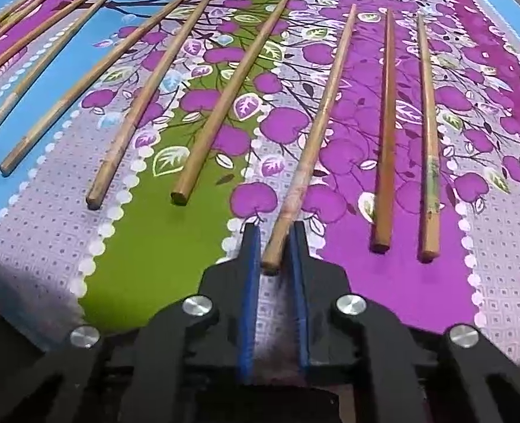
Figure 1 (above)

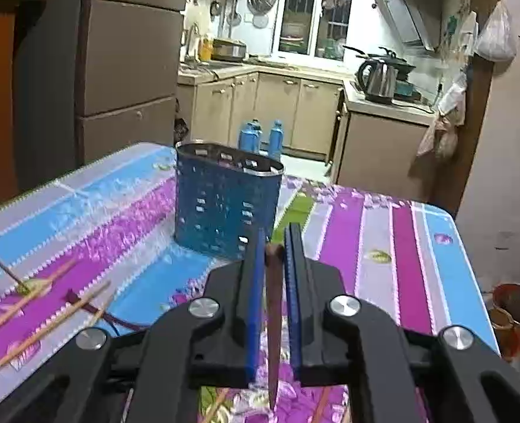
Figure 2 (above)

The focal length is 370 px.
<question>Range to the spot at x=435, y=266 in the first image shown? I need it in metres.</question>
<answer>0.131 m</answer>
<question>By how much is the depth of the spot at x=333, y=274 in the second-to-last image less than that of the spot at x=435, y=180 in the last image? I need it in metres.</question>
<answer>1.636 m</answer>
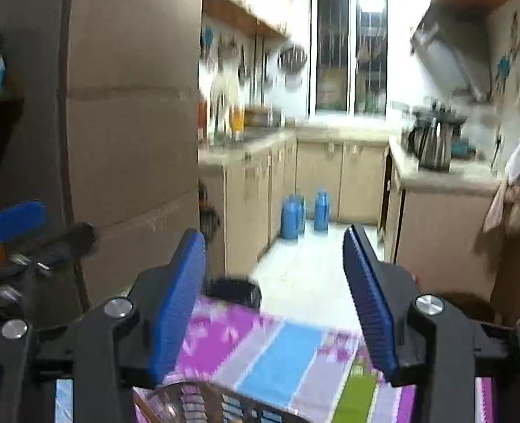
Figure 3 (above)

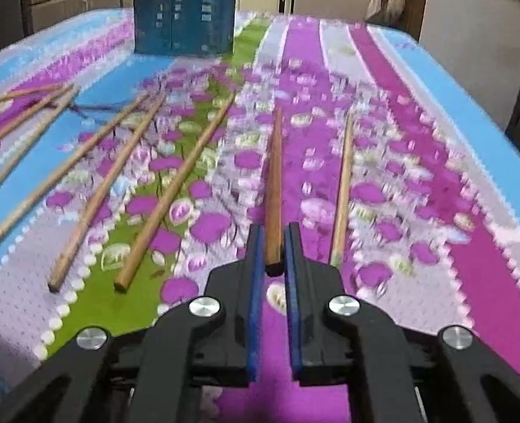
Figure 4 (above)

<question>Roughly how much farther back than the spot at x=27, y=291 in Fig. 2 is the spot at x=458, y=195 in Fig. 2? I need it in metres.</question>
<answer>1.112 m</answer>
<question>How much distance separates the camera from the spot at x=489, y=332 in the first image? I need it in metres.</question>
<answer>0.112 m</answer>
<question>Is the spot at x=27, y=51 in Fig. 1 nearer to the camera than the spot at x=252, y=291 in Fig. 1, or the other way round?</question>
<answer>the spot at x=252, y=291 in Fig. 1</answer>
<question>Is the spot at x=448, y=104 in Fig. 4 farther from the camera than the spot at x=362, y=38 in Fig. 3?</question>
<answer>no</answer>
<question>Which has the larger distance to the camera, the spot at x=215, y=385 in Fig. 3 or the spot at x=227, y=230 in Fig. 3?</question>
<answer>the spot at x=227, y=230 in Fig. 3</answer>
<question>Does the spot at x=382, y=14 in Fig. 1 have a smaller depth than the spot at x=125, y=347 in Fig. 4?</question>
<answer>no</answer>
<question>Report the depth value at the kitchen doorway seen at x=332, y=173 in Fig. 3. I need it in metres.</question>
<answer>3.009 m</answer>
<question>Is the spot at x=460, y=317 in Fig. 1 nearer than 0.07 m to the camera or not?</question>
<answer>no</answer>
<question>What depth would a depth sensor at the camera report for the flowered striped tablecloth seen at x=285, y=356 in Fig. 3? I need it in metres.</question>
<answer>0.525 m</answer>
